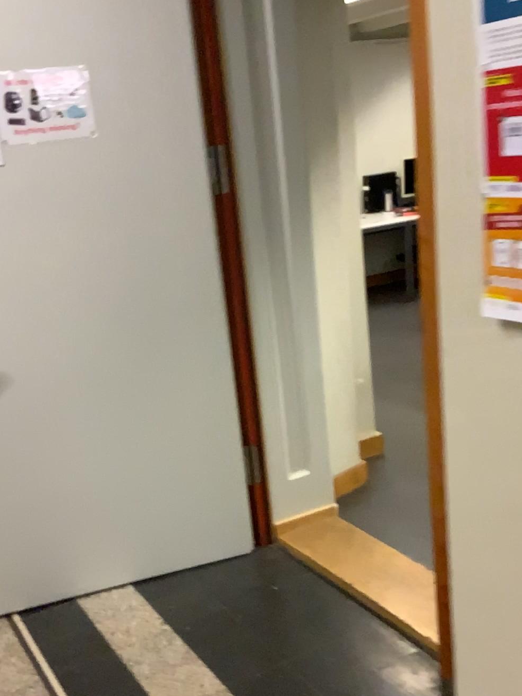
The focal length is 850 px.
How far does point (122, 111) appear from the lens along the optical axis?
110 inches

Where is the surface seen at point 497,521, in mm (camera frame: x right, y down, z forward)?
(448, 328, 1604)

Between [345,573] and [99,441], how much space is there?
989 mm

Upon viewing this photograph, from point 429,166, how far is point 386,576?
1.70 meters

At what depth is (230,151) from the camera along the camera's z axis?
9.84ft

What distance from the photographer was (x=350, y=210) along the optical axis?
3.71 meters

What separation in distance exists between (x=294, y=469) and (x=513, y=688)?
1786 millimetres

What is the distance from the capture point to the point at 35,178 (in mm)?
2752

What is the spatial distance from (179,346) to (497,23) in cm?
187

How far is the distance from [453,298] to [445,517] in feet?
1.52

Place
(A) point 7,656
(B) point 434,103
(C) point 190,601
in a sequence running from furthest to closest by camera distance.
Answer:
(C) point 190,601 > (A) point 7,656 > (B) point 434,103

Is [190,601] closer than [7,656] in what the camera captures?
No

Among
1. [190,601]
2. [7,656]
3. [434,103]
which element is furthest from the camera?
[190,601]

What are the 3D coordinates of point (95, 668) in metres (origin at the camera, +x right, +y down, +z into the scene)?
(-0.52, 1.00, 2.60)

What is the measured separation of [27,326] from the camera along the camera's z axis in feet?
9.31

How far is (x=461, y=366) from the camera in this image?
5.26 feet

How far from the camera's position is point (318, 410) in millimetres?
3474

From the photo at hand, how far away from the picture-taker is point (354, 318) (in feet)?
12.5

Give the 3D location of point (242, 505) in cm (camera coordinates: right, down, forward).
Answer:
(-7, 60, 324)

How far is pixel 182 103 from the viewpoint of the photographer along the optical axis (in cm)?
287

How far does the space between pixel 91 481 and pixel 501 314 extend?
193cm

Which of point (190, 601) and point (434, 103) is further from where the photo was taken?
point (190, 601)
